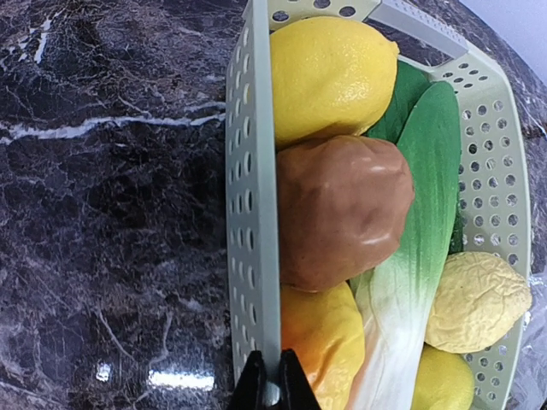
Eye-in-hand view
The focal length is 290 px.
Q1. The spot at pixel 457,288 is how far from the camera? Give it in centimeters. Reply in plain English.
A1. 14.8cm.

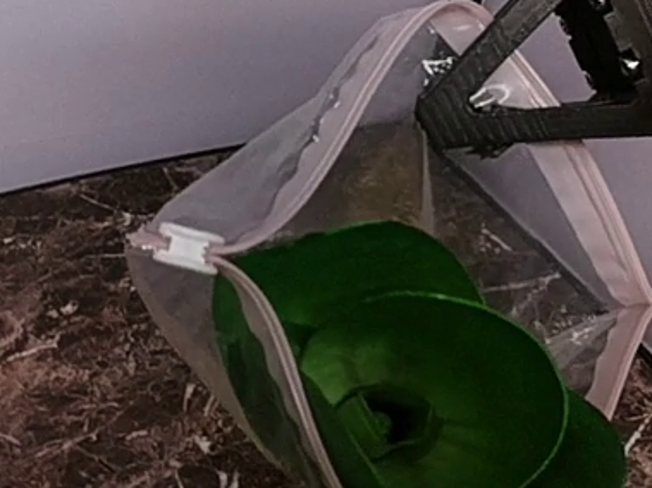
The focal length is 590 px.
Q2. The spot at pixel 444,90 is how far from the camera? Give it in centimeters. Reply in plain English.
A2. 16.7cm.

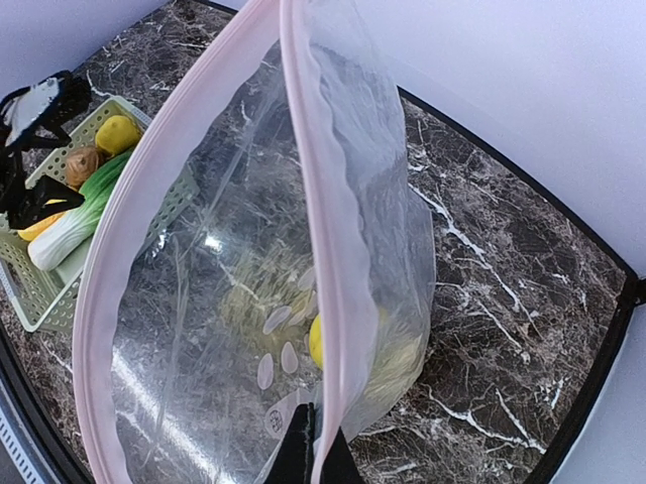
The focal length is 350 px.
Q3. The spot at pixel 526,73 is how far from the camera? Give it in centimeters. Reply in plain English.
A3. 34.4cm.

